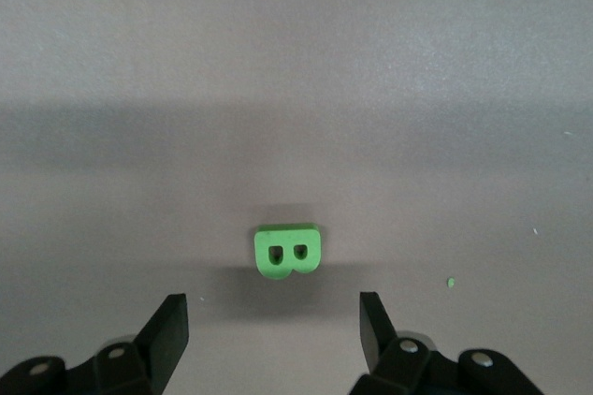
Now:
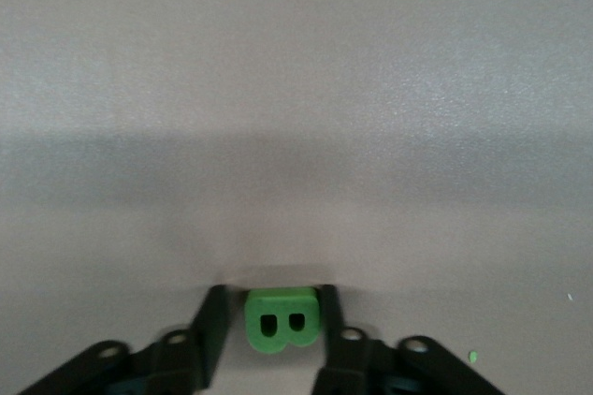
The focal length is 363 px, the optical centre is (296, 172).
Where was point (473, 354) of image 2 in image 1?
[451, 280]
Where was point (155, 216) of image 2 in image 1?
[173, 160]
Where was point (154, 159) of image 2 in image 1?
[171, 108]
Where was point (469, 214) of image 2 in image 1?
[452, 159]
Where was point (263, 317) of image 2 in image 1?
[271, 248]
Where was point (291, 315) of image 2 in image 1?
[295, 246]
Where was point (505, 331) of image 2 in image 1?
[479, 261]
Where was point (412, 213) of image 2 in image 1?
[402, 158]
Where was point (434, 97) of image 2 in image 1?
[425, 53]
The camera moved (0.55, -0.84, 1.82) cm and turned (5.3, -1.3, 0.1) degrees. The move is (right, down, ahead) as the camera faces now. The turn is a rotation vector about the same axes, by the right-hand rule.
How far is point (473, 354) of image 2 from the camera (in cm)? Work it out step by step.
Same point in image 1: (451, 280)
Lens distortion: small
Corrected for the turn = (451, 280) rotated by (-5.3, 1.3, -0.1) degrees = (466, 319)
Parallax in y = 319 - 354 = -35 px
Pixels from centre = 319 - 172 = 147 px
Depth = (focal length * move down - pixels from centre * move ahead) / parallax = (363 * (-0.84) - 147 * 1.82) / (-35) = (-304.92 - 267.54) / (-35) = -572.46 / (-35) = 16.4 cm
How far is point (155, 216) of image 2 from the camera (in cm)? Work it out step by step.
Same point in image 1: (173, 160)
Lens distortion: small
Corrected for the turn = (173, 160) rotated by (-5.3, 1.3, -0.1) degrees = (182, 194)
Parallax in x = 182 - 155 = 27 px
Pixels from centre = 182 - 296 = -114 px
Depth = (focal length * move right - pixels from centre * move ahead) / parallax = (363 * 0.55 - (-114) * 1.82) / 27 = (199.65 - (-207.48)) / 27 = 407.13 / 27 = 15.1 cm
